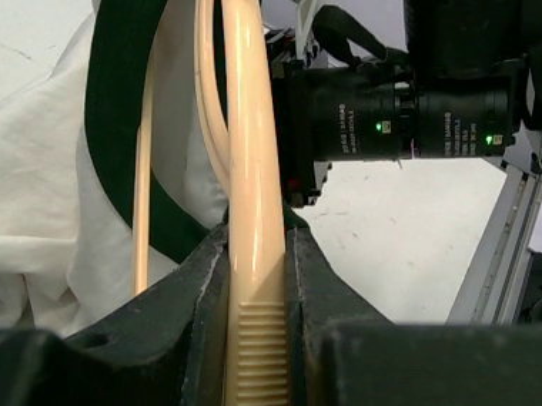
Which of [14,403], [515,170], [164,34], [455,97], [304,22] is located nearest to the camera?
[14,403]

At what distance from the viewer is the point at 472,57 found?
0.262 metres

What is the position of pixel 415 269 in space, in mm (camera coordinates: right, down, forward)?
(132, 61, 511)

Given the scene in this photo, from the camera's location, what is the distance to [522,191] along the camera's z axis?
2.130 ft

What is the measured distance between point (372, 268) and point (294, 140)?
0.221 m

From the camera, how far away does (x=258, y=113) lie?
13.4 cm

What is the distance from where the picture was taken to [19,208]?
1.100 feet

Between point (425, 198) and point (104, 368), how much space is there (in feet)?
1.854

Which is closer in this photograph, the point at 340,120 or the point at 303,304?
the point at 303,304

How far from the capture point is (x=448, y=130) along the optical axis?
29.3 cm

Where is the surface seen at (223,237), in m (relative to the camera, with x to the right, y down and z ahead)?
(-0.011, 0.008, 0.133)

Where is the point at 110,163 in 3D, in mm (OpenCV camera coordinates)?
(-67, -17, 235)

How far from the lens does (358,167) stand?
58.4 centimetres

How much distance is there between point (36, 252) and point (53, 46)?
0.311 metres

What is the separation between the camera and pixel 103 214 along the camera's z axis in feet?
0.904

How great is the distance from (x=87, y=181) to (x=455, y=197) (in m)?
0.434

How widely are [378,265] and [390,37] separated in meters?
0.348

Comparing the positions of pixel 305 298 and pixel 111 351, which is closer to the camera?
pixel 111 351

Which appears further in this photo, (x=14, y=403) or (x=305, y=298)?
(x=305, y=298)

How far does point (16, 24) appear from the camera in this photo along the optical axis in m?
0.573

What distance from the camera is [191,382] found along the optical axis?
7.6cm

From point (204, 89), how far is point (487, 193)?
1.718ft

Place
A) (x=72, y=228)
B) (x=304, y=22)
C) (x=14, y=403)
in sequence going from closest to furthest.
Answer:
(x=14, y=403) < (x=304, y=22) < (x=72, y=228)
